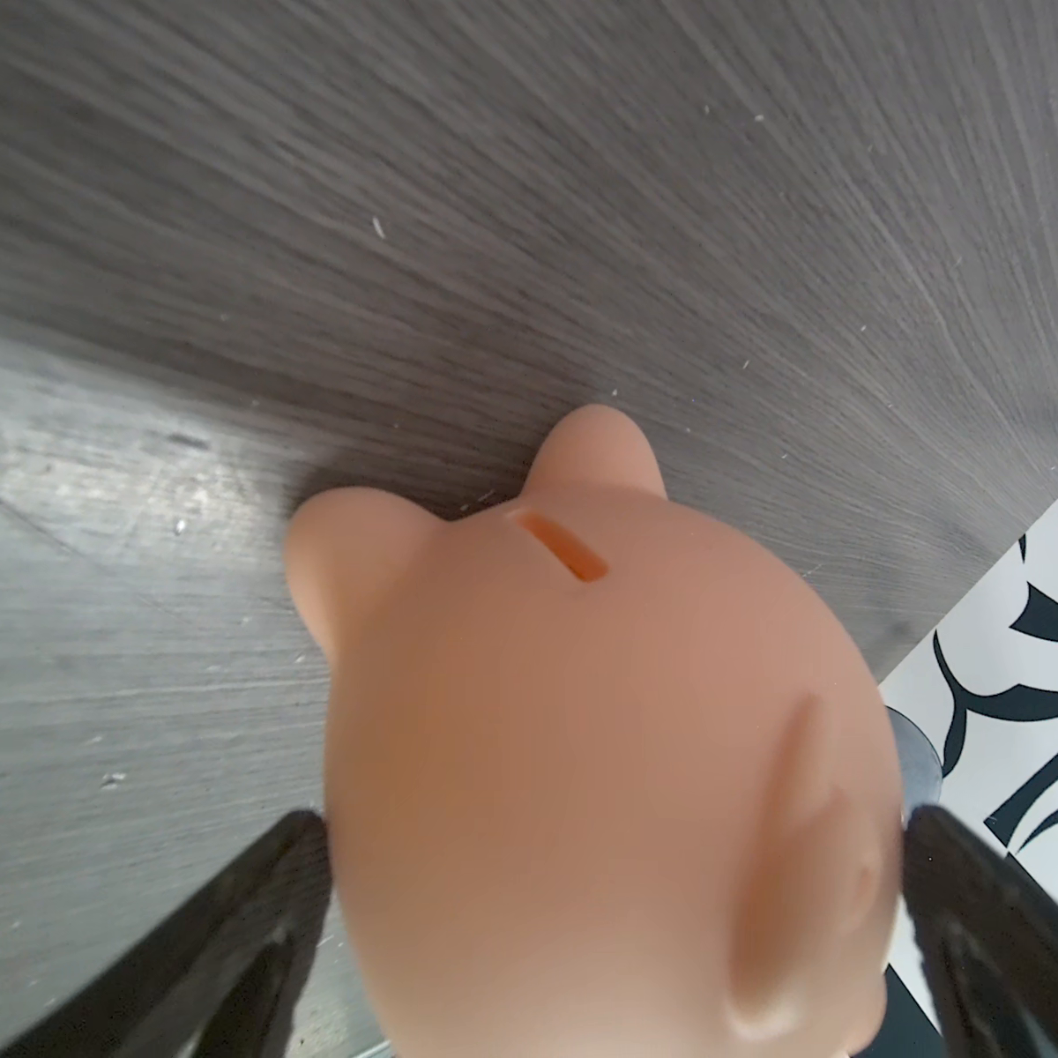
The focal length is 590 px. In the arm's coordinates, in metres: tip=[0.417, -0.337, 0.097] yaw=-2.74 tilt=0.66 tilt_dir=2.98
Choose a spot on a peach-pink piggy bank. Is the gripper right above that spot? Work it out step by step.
Peach-pink piggy bank: at (614, 765)
Going straight down, the gripper lands at: (425, 528)
Error right in the picture ≈ 0.002 m
Error up in the picture ≈ 0.025 m, after correcting for the viewing angle (in raw pixels, the point is below the landing spot)
Picture right, in the arm's axes = (cos(yaw), sin(yaw)) = (cos(-2.74), sin(-2.74)) = (-0.920, -0.391)
Picture up, in the arm's axes = (-sin(yaw), cos(yaw)) = (0.391, -0.920)
Move = error right × picture right + error up × picture up = 0.002 × (-0.920, -0.391) + 0.025 × (0.391, -0.920) = (0.008, -0.024) m
Target = tip + move = (0.417, -0.337) + (0.008, -0.024) = (0.425, -0.361) m
Length of the move = √(0.008² + (-0.024)²) = 0.025 m
Lined up (within 0.02 m)? 0.025 ≥ 0.02, so no
